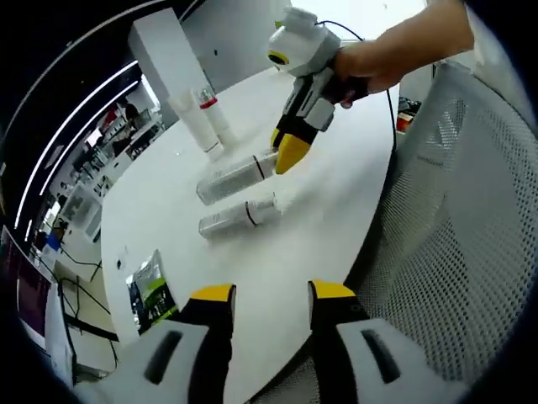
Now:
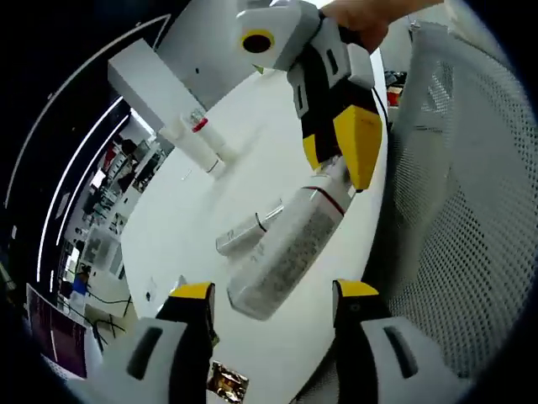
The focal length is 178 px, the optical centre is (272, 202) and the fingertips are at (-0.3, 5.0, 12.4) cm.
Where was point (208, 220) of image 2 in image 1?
[196, 199]
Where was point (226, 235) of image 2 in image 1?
[211, 218]
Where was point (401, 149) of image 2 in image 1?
[399, 172]
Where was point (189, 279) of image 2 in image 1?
[164, 256]
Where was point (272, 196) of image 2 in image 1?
[266, 189]
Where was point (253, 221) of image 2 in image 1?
[242, 209]
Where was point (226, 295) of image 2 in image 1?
[200, 279]
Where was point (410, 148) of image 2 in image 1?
[409, 174]
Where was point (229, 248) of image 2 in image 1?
[212, 232]
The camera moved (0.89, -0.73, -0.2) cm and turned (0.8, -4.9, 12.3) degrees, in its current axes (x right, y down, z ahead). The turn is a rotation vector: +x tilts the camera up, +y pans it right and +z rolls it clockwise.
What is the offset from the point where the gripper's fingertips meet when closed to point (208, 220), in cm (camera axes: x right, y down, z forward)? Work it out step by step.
Same point in image 1: (196, 199)
Lens distortion: small
With the camera's turn undone = (196, 199) rotated by (-0.8, 4.9, -12.3) degrees = (215, 216)
Shift in x = 215 - 208 = 7 px, too small to triangulate
Depth by eye ~ 34.6 cm
Right of the camera ~ -13.0 cm
Down from the camera ~ 3.6 cm
From the fingertips = (right, down, depth) - fingertips = (-13.0, 3.6, 34.6) - (-0.3, 5.0, 12.4) = (-12.7, -1.4, 22.2) cm
Between the fingers? no
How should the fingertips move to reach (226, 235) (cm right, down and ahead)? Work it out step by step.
Same point in image 1: (211, 218)
Lens distortion: small
With the camera's turn undone = (211, 218) rotated by (-0.8, 4.9, -12.3) degrees = (232, 231)
Shift in x = 232 - 226 = 6 px, too small to triangulate
Depth by eye ~ 25.7 cm
Right of the camera ~ -6.9 cm
Down from the camera ~ 4.9 cm
From the fingertips = (right, down, depth) - fingertips = (-6.9, 4.9, 25.7) - (-0.3, 5.0, 12.4) = (-6.6, -0.1, 13.3) cm
Between the fingers? no
